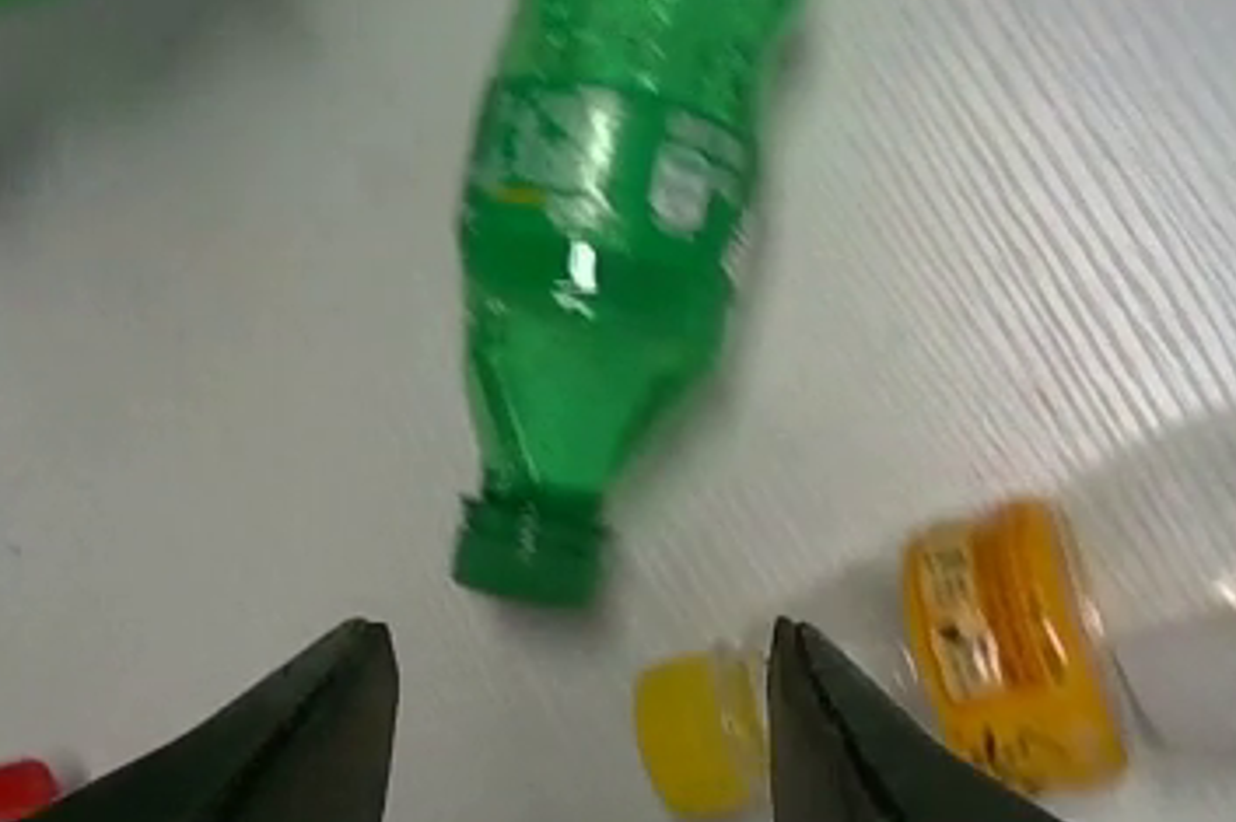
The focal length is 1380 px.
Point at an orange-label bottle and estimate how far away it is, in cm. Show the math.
Pixel: (992, 603)
Endpoints: (968, 521), (1041, 788)
Span in the image = sqrt((1041 - 968)^2 + (788 - 521)^2) = 277 px
Real span ≈ 4.9 cm
Depth = focal length * real span / span in the image = 1380 * 4.9 / 277 = 24.4 cm
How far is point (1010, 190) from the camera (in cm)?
29.3
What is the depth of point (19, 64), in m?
0.351
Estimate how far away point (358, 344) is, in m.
0.326
